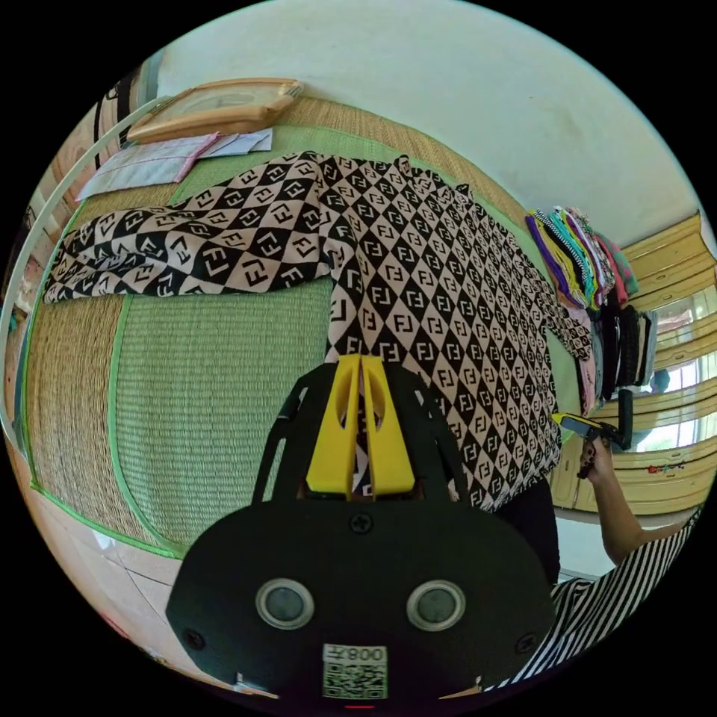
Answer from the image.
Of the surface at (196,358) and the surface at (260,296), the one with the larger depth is the surface at (260,296).
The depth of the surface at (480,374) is 31.0 centimeters.
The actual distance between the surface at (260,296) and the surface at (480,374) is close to 33.5 centimeters.
